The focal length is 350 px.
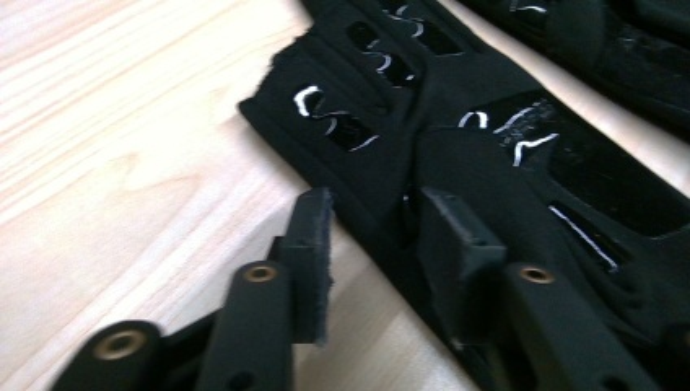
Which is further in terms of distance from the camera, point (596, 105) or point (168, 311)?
point (596, 105)

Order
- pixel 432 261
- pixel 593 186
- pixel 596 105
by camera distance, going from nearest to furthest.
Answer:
1. pixel 432 261
2. pixel 593 186
3. pixel 596 105

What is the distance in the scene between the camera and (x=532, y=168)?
0.112 meters

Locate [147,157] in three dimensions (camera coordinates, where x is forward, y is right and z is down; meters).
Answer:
(0.120, -0.068, -0.013)

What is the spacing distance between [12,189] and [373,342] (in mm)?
123

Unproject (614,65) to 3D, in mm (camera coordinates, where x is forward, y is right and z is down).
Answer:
(143, 110, -53)

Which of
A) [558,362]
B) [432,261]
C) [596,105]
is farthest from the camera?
[596,105]

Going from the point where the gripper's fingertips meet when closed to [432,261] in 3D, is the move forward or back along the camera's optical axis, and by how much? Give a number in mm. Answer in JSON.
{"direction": "back", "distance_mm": 27}

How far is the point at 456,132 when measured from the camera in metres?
0.115

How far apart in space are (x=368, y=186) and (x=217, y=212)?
0.051 m

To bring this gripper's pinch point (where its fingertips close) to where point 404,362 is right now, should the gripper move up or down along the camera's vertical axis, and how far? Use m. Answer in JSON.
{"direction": "down", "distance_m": 0.042}

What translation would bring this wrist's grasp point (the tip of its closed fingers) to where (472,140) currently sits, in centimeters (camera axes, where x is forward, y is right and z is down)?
(0.1, 3.2, -2.5)

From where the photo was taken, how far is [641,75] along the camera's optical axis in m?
0.140

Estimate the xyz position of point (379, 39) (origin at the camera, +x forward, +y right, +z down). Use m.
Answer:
(0.136, 0.013, -0.060)

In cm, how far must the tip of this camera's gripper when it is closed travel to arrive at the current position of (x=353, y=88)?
4.6

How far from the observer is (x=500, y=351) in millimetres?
69

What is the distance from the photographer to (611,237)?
9.9 cm

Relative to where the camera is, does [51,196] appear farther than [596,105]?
No

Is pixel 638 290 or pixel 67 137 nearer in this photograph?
pixel 638 290

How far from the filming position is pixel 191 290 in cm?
10.6

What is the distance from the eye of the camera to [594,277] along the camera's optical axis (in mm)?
93

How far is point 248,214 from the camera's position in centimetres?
11.6

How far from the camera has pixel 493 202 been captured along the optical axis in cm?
10.0

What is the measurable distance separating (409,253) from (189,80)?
104 millimetres

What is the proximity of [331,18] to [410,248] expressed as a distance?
98mm
